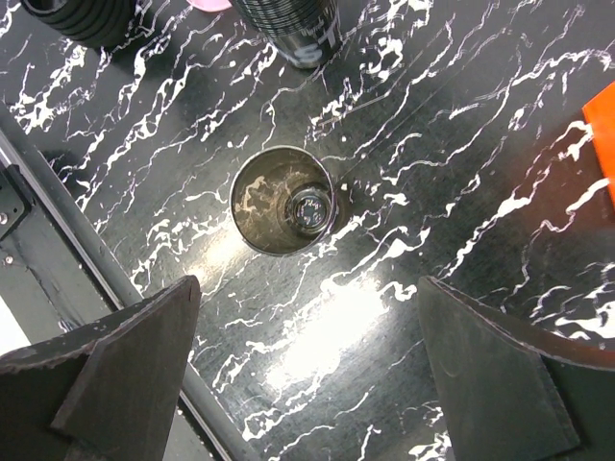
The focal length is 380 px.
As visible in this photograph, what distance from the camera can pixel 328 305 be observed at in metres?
0.38

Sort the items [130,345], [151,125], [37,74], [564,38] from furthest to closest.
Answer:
[37,74] > [151,125] > [564,38] > [130,345]

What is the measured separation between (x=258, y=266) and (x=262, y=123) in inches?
6.06

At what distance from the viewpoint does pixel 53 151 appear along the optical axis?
0.48 m

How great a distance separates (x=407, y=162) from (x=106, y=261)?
0.37 meters

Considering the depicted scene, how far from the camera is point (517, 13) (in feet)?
1.13

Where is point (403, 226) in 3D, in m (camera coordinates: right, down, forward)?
(0.089, -0.008, 0.365)

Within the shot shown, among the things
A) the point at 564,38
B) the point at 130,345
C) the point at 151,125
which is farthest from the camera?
the point at 151,125

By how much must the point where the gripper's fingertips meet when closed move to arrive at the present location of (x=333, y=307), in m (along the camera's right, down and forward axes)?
(0.025, 0.054, 0.231)

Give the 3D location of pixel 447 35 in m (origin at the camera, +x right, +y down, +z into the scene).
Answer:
(0.131, -0.193, 0.360)

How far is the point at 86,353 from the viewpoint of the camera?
75mm

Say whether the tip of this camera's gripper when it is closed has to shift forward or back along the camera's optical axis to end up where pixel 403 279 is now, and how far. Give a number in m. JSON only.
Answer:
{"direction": "forward", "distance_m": 0.215}

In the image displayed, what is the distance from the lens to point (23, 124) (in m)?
0.49

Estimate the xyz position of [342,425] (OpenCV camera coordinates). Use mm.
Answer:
(31, 192, 375)

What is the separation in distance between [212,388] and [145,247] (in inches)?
7.01

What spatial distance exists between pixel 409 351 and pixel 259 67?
33.3 centimetres

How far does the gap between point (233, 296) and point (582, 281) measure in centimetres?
33.4

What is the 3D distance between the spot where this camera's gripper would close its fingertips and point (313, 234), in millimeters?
238

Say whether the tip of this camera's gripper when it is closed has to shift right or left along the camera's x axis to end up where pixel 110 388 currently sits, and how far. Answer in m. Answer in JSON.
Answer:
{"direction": "left", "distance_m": 0.043}

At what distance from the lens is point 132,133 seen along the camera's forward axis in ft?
1.47

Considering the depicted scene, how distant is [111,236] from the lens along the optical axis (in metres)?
0.45

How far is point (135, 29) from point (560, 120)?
475mm

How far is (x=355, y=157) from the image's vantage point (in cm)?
37.9

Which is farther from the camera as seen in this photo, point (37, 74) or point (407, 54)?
point (37, 74)

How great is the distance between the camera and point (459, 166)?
354 mm

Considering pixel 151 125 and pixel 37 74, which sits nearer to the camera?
pixel 151 125

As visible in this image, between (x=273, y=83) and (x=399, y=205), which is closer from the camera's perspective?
(x=399, y=205)
